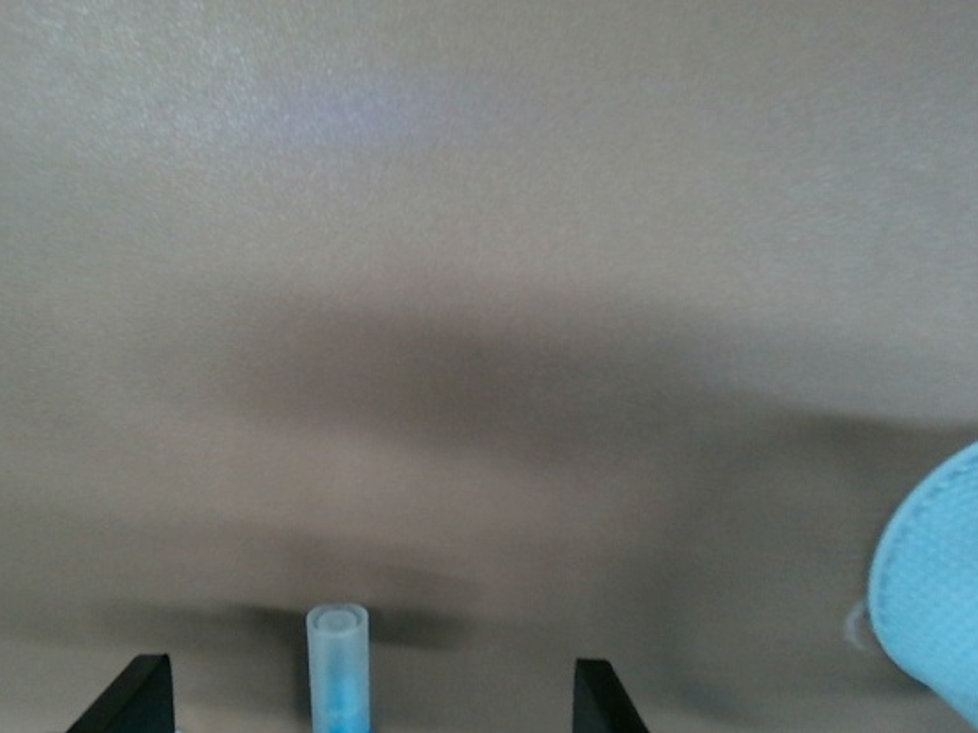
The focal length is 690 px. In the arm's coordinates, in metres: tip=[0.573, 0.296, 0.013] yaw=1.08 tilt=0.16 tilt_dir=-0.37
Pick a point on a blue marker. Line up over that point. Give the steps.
Blue marker: pixel (338, 626)
Going straight down, the gripper lands at: (383, 632)
Gap right in the picture ≈ -0.011 m
Gap up in the picture ≈ 0.006 m
Picture right, in the arm's axes = (cos(yaw), sin(yaw)) = (cos(1.08), sin(1.08)) = (0.471, 0.882)
Picture up, in the arm's axes = (-sin(yaw), cos(yaw)) = (-0.882, 0.471)
Move = gap right * picture right + gap up * picture up = -0.011 * (0.471, 0.882) + 0.006 * (-0.882, 0.471) = (-0.010, -0.007) m
New position = tip + move = (0.573, 0.296) + (-0.010, -0.007) = (0.563, 0.289) m
Distance to move = sqrt((-0.010)^2 + (-0.007)^2) = 0.012 m
Lined up to begin with (within 0.02 m)? 0.012 < 0.02, so yes
